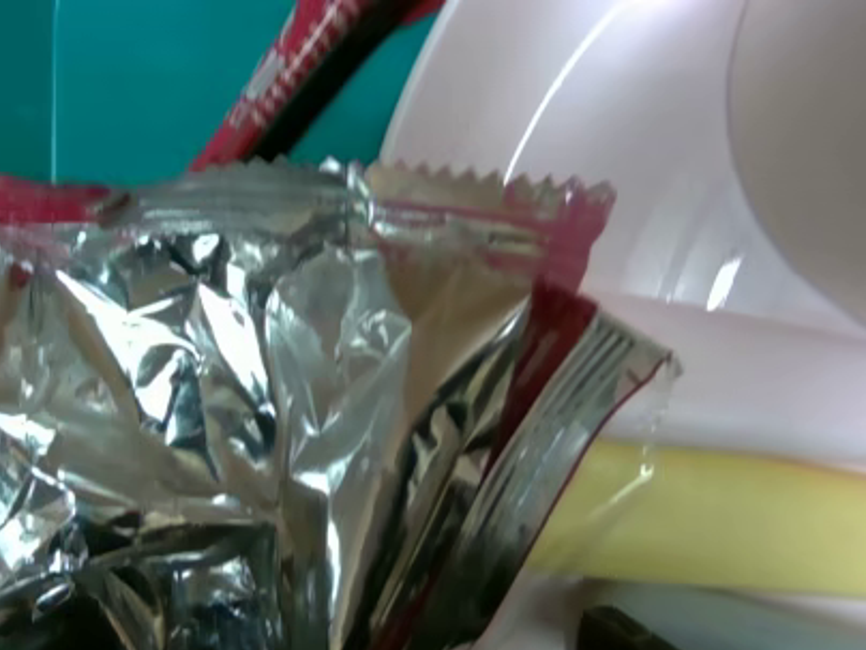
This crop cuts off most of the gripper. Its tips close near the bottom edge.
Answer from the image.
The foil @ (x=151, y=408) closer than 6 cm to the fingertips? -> yep
